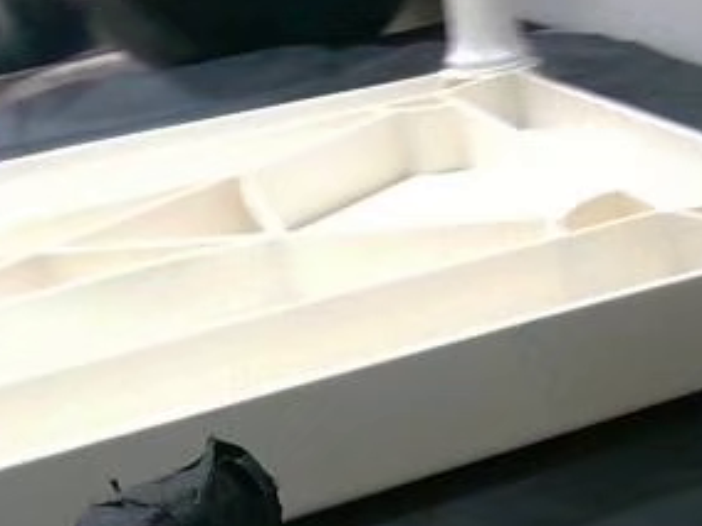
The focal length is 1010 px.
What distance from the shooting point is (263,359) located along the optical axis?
265 millimetres

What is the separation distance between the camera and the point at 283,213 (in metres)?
0.460

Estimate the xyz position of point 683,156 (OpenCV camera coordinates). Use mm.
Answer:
(122, -40, 361)

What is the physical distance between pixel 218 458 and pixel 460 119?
43.2 centimetres

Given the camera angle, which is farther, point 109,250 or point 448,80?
point 448,80

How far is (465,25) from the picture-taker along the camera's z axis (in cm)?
56.0

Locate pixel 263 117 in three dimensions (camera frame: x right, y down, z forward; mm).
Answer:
(-44, -75, 551)

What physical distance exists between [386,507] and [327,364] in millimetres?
44

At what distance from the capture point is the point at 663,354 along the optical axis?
0.251m

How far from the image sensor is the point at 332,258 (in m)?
0.336

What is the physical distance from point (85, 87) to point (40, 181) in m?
0.429

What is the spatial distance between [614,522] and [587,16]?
68.9cm

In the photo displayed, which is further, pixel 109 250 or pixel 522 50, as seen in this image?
pixel 522 50

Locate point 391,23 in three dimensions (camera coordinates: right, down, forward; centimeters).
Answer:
(4.2, -22.7, 98.9)

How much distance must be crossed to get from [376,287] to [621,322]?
0.065m

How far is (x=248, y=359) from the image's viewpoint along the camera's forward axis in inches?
10.40

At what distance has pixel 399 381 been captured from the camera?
238 millimetres

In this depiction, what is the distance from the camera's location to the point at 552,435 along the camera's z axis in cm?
25.2

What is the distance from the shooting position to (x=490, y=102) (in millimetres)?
527

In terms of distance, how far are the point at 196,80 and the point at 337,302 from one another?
0.659 metres
